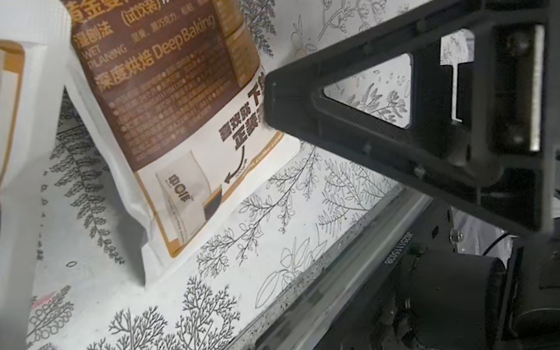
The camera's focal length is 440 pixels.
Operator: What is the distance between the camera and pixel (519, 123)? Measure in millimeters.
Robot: 114
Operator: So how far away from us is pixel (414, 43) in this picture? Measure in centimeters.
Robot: 12
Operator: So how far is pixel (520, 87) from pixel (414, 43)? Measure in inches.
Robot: 1
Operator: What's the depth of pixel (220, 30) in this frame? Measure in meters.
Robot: 0.17
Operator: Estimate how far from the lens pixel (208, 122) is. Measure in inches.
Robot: 7
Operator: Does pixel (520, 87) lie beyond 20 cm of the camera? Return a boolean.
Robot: False
